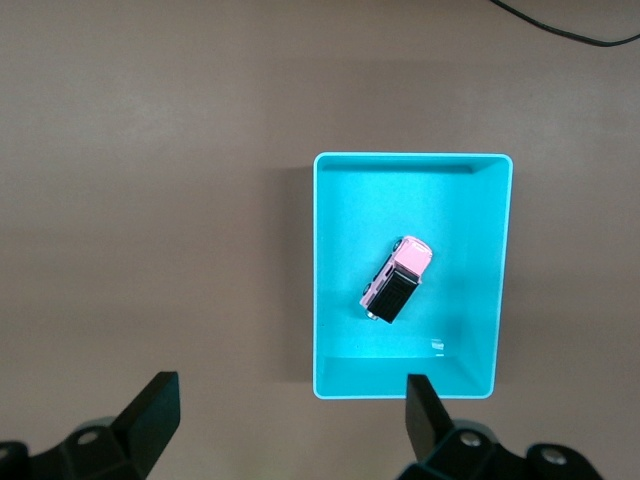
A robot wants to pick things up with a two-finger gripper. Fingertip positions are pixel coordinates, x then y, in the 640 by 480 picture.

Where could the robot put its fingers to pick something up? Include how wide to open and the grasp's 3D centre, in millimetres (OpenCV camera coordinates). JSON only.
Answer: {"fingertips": [[370, 266], [416, 296]], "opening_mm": 83, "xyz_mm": [105, 60, 574]}

